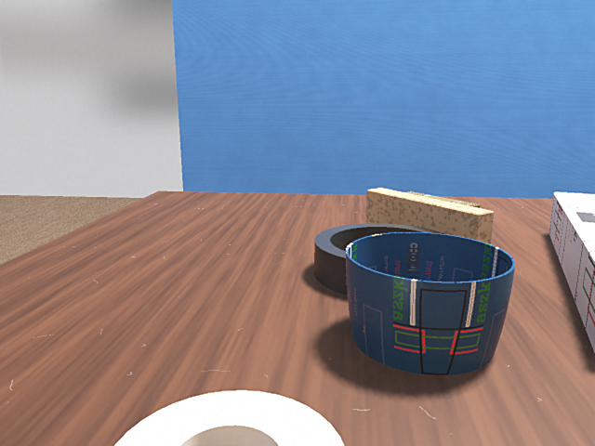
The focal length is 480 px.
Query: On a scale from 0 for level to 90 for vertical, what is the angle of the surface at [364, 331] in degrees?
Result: 82°.
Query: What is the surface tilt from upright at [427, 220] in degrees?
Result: 0°.
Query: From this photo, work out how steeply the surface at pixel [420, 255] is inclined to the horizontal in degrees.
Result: 86°.
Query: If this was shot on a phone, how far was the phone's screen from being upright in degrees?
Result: 14°.
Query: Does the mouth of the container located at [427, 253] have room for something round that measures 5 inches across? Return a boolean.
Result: False
